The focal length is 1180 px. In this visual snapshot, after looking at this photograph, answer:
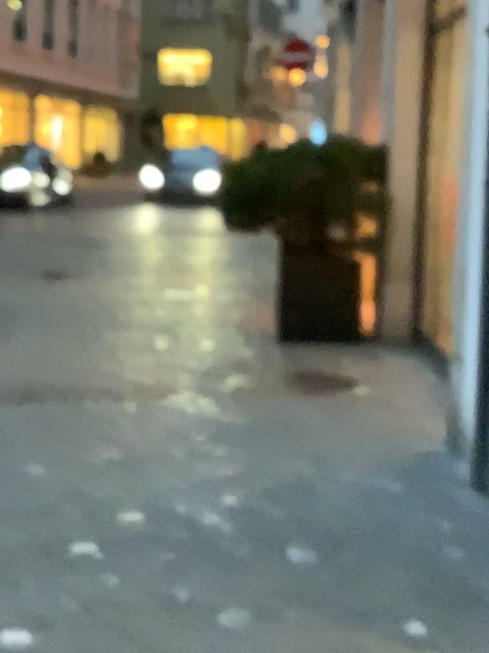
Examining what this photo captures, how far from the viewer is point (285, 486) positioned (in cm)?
465

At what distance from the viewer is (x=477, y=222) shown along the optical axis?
4700mm

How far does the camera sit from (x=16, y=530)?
405cm

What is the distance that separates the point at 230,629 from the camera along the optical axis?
3249 millimetres

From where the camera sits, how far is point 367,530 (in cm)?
413

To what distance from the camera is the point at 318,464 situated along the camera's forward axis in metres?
4.98
